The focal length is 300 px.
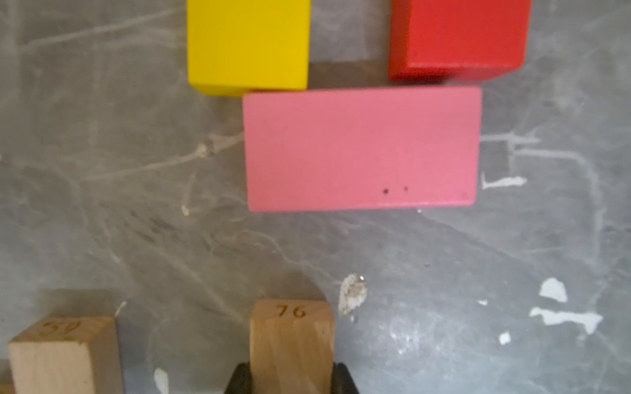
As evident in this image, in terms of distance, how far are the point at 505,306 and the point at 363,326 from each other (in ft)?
0.15

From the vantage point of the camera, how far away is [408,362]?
0.338ft

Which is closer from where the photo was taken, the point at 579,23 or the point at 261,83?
the point at 261,83

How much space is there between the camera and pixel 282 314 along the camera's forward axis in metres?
0.09

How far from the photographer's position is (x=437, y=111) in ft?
0.26

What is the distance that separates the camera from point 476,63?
0.08 meters

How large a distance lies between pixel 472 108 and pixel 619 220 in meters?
0.07

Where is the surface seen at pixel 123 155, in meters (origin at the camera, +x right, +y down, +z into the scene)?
(-0.059, -0.012, 0.086)

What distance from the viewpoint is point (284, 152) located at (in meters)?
0.08

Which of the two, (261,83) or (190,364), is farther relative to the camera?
(190,364)

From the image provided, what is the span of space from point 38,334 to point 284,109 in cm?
9.7

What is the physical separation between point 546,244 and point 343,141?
76 mm

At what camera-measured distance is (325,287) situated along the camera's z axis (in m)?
0.10

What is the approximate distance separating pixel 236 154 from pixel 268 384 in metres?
0.06

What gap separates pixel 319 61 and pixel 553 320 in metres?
0.11

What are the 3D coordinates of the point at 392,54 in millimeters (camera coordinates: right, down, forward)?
(21, -37, 89)

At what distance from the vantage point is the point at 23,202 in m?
0.09

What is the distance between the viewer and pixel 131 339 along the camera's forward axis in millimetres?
93

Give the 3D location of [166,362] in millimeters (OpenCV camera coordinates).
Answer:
(-52, 53, 95)

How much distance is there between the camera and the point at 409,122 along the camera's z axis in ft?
0.26
